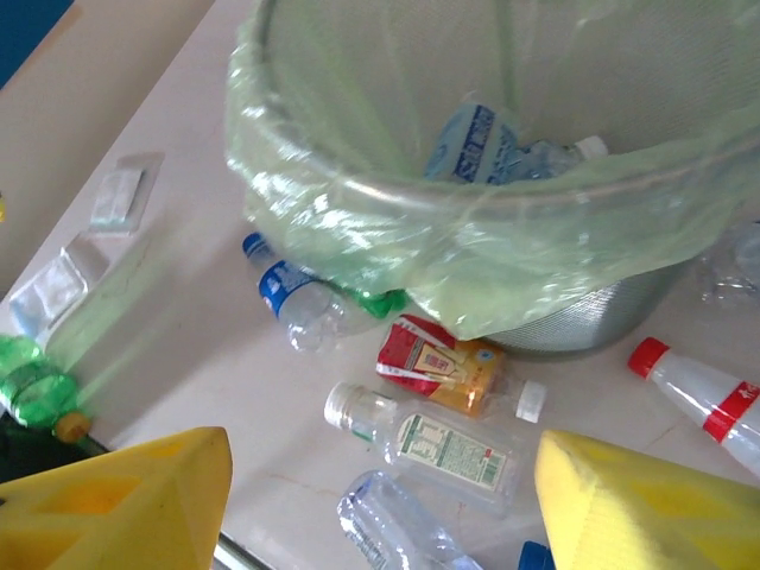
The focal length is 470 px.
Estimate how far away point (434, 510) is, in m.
0.372
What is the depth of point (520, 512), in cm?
35.3
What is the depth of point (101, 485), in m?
0.071
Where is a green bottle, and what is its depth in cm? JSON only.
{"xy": [38, 394], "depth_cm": 49.1}
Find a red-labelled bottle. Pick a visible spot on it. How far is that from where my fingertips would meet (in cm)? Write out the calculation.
Where the fingertips would meet: at (384, 451), depth: about 9.4 cm
Red-labelled bottle: at (721, 403), depth: about 30.9 cm
Forward = object depth - fingertip depth = 30.9 - 9.4 = 21.5 cm
Right of the fingertips: about 22.9 cm
Down from the fingertips: about 4.5 cm
Straight-line distance = sqrt(forward^2 + right^2 + down^2) = sqrt(21.5^2 + 22.9^2 + 4.5^2) = 31.7 cm
